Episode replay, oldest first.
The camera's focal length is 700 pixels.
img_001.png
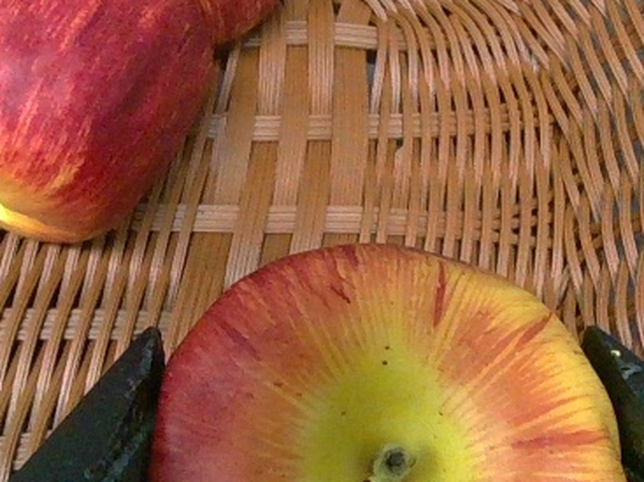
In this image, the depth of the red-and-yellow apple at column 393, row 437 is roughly 81 millimetres.
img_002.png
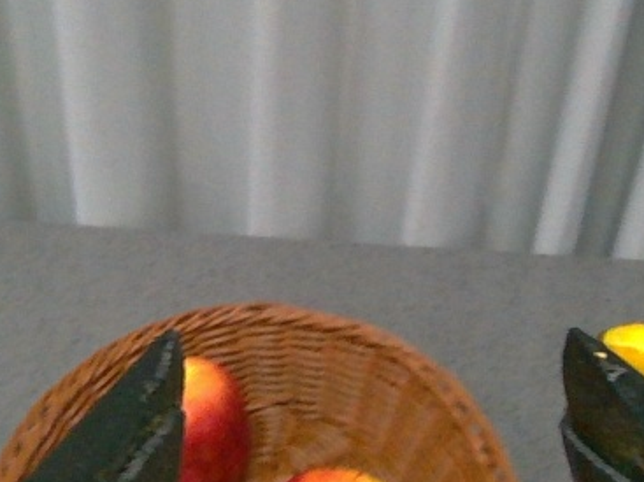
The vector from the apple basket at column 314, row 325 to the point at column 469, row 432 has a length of 110 millimetres.
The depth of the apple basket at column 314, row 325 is 417 millimetres.
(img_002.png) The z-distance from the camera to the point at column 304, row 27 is 550 millimetres.
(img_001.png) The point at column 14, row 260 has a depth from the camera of 175 millimetres.
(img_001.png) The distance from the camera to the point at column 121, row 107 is 134 millimetres.
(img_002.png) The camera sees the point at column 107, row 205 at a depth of 630 millimetres.
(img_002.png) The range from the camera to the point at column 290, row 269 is 596 millimetres.
